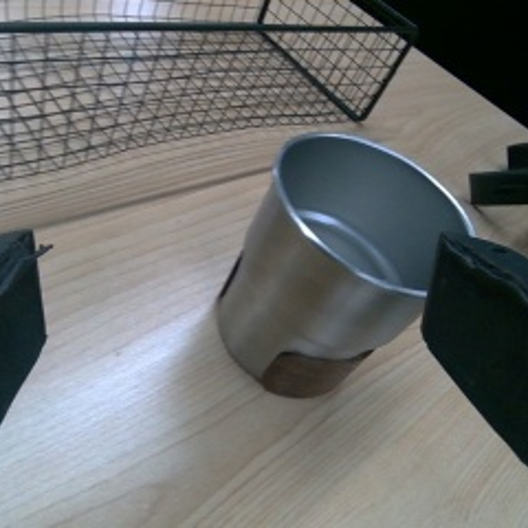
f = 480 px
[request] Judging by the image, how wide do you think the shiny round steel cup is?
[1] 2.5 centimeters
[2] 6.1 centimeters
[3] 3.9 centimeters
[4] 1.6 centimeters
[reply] [2]
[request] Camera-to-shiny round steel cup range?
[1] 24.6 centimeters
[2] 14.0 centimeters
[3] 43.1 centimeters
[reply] [2]
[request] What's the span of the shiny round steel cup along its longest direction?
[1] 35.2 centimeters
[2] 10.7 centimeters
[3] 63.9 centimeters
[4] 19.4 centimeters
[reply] [2]
